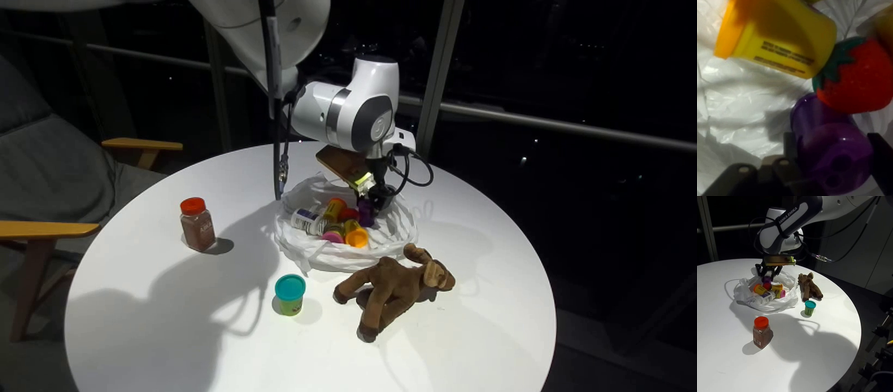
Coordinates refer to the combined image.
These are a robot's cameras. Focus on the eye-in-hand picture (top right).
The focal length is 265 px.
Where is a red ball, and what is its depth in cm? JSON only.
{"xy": [862, 78], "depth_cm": 13.9}
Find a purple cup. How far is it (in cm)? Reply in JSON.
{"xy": [837, 158], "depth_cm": 14.0}
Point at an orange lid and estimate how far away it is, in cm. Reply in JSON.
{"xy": [736, 21], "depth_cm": 12.2}
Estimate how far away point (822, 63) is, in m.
0.144
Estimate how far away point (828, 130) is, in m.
0.143
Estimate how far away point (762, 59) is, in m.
0.138
